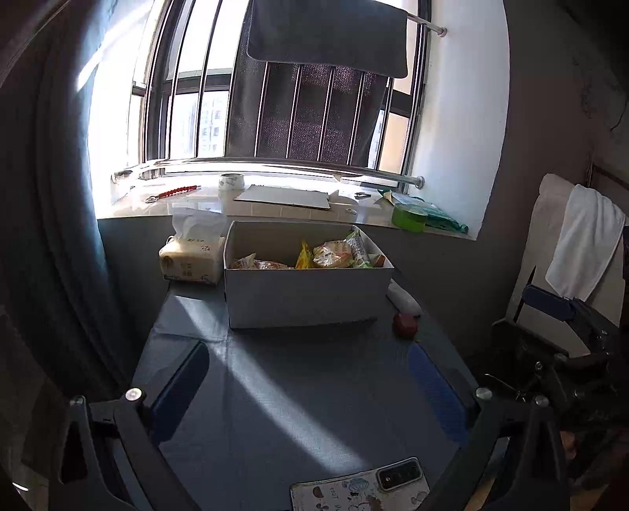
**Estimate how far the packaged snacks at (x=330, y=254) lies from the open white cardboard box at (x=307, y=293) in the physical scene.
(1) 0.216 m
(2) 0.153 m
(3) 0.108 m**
3

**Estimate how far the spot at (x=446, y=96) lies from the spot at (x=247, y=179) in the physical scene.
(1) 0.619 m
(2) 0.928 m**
2

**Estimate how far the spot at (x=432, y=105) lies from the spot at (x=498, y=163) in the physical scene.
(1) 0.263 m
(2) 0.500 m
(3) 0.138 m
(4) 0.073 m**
2

